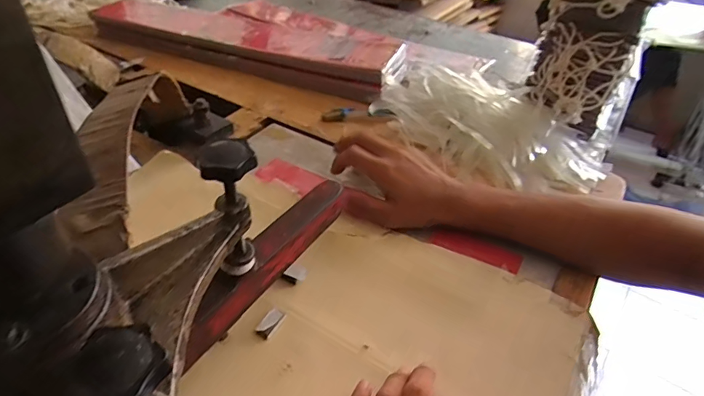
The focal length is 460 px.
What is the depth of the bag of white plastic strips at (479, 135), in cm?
58.6
